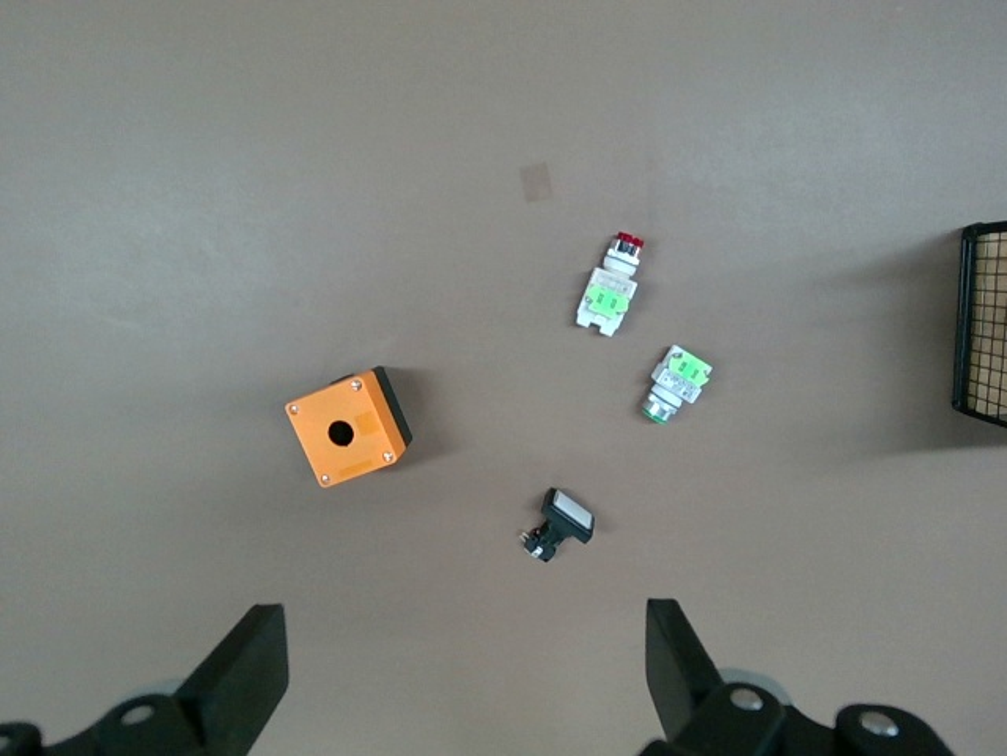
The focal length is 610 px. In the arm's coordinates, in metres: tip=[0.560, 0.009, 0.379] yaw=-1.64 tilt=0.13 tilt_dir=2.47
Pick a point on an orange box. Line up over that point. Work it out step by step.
Orange box: pixel (351, 429)
Where the gripper would land: (528, 370)
Offset right in the picture ≈ -0.150 m
Offset up in the picture ≈ -0.040 m
Picture right, in the arm's axes = (cos(yaw), sin(yaw)) = (cos(-1.64), sin(-1.64)) = (-0.069, -0.998)
Picture up, in the arm's axes = (-sin(yaw), cos(yaw)) = (0.998, -0.069)
Move = offset right × picture right + offset up × picture up = -0.150 × (-0.069, -0.998) + (-0.040) × (0.998, -0.069) = (-0.030, 0.152) m
Target = tip + move = (0.560, 0.009) + (-0.030, 0.152) = (0.530, 0.161) m
Distance to move = √((-0.030)² + 0.152²) = 0.155 m
Lined up before the move (within 0.02 m)? 0.155 ≥ 0.02, so no
